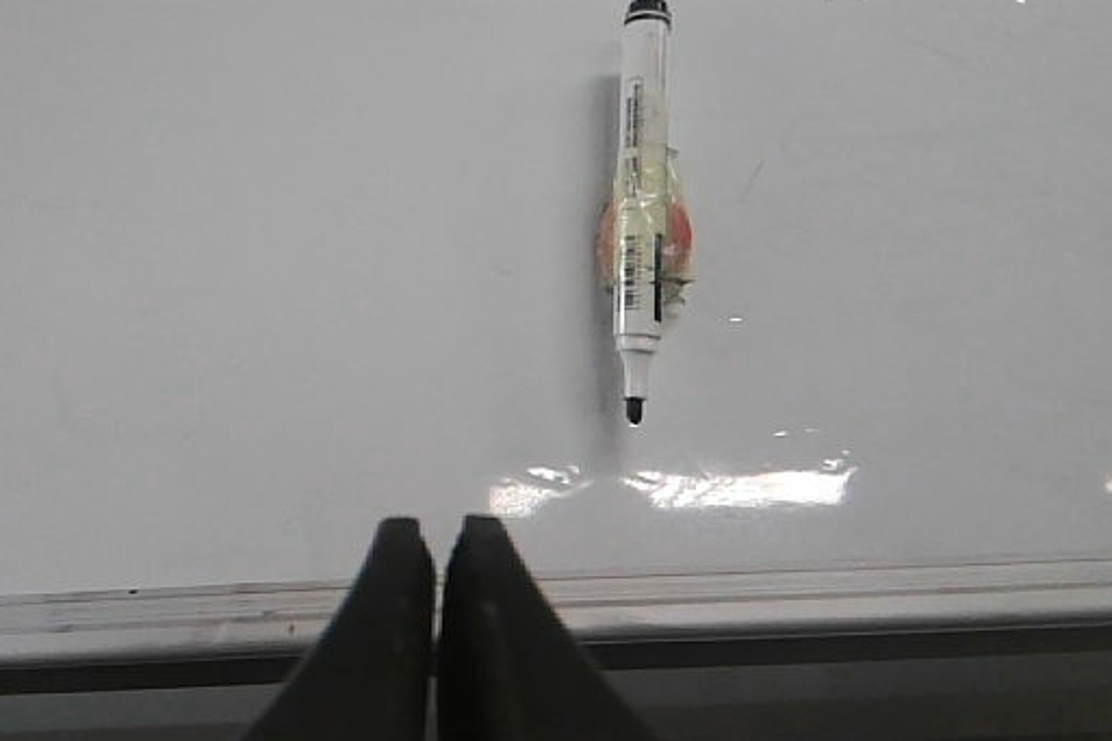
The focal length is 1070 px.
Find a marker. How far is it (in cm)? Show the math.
Pixel: (651, 230)
Endpoints: (611, 212), (683, 209)
Size in the image = √((683 − 611)² + (212 − 209)²) = 72 px
True size ≈ 2.4 cm
Distance = focal length × true size / size in the image = 1070 × 2.4 / 72 = 35.7 cm
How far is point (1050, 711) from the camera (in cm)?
35.2
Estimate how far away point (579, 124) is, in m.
0.366
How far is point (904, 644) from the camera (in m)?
0.326
